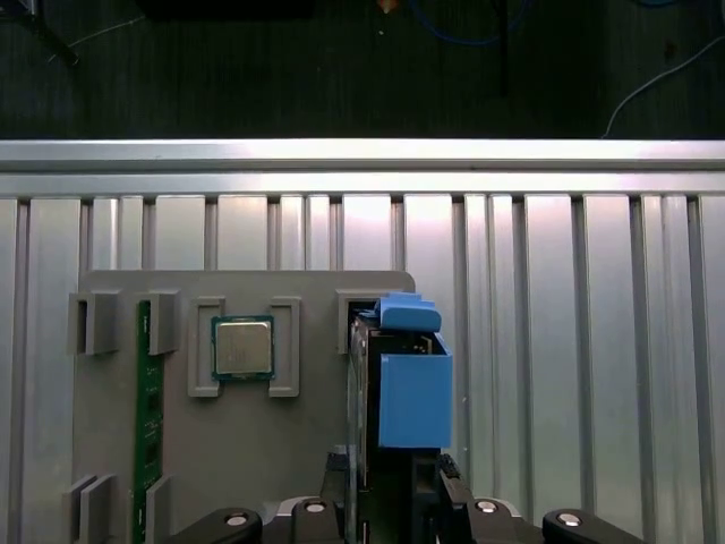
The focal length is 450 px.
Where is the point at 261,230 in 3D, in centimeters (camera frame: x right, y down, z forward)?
(-6.4, -2.9, 28.3)

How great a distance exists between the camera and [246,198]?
0.931 feet

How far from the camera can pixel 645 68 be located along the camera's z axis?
114.9cm

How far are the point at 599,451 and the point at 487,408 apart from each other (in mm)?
78

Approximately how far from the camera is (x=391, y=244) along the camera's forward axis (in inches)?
11.27

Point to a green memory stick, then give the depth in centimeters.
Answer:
(143,419), 24.8 centimeters

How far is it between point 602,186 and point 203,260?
26.2 cm

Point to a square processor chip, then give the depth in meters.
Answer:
[241,347], 0.260 meters

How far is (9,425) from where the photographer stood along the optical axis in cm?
27.2

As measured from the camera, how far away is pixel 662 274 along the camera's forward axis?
292 mm

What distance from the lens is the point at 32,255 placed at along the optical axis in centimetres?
27.7

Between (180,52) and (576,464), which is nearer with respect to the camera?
(576,464)

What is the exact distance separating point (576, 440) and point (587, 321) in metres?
0.08

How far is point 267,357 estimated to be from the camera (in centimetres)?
26.0

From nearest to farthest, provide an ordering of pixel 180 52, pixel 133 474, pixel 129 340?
pixel 133 474 < pixel 129 340 < pixel 180 52

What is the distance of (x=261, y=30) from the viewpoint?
111.8 centimetres

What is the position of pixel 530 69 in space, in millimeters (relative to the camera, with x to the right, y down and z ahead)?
(429, -529, 1134)

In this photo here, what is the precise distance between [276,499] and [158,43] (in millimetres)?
1200

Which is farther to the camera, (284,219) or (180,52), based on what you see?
(180,52)
